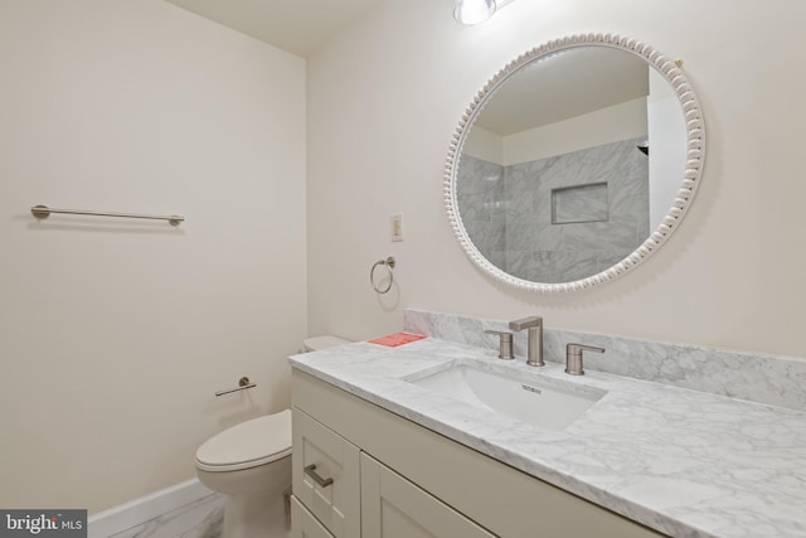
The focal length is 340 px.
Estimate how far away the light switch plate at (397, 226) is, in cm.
148.3
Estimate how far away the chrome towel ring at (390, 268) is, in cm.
154.5
